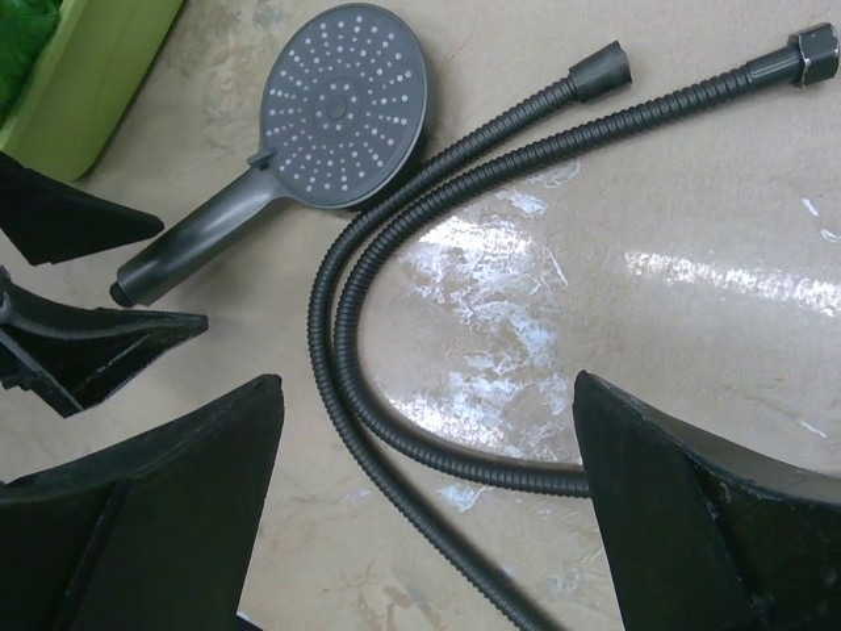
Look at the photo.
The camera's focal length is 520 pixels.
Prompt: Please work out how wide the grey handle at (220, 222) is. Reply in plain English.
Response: The breadth of the grey handle at (220, 222) is about 0.029 m.

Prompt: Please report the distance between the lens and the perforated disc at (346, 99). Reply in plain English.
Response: The camera's distance to the perforated disc at (346, 99) comes out to 0.296 m.

